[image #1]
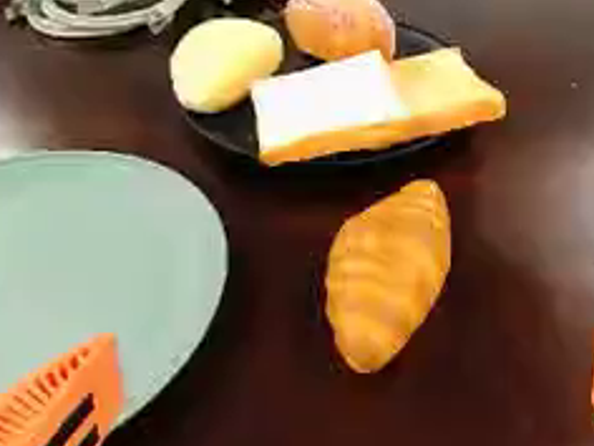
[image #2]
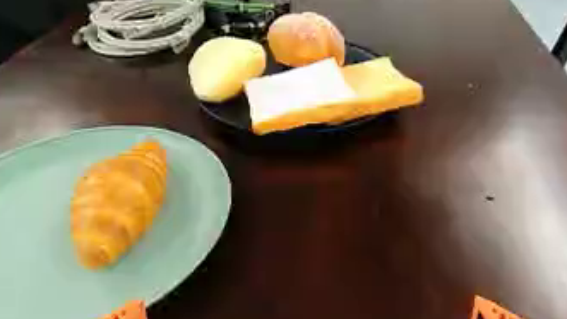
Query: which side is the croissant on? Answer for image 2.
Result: Left
